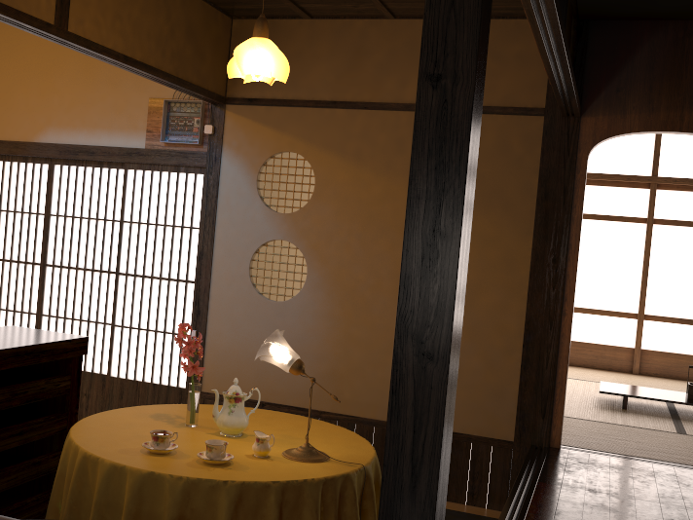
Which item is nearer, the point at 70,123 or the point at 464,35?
the point at 464,35

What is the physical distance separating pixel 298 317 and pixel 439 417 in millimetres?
4246

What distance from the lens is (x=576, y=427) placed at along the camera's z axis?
236 inches

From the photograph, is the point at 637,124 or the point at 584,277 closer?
the point at 637,124

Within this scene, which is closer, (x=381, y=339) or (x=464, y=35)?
(x=464, y=35)

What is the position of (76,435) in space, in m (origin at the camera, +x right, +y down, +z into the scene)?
(-1.11, 0.72, 3.49)

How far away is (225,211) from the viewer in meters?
5.94

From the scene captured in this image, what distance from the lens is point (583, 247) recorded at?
525 inches

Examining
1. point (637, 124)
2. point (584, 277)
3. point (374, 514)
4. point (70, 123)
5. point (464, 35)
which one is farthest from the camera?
point (584, 277)

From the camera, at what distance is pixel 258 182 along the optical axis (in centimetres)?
589

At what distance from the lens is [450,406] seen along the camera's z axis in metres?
1.61

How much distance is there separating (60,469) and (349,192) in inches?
111

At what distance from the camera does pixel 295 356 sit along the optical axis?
7.81 m

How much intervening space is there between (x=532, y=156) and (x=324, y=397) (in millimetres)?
2049

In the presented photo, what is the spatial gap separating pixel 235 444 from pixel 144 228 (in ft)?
15.9

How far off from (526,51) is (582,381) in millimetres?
3967

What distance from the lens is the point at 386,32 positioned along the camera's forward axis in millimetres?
5604

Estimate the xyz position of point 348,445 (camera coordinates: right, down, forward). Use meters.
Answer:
(0.01, 0.81, 3.79)

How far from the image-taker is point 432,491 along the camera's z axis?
1.57m

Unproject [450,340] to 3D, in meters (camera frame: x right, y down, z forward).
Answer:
(0.19, 0.14, 1.56)

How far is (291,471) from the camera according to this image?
3.28 meters

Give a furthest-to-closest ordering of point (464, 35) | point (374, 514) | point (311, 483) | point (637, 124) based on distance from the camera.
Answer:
point (637, 124) > point (374, 514) > point (311, 483) > point (464, 35)

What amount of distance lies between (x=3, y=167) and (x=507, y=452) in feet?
14.0
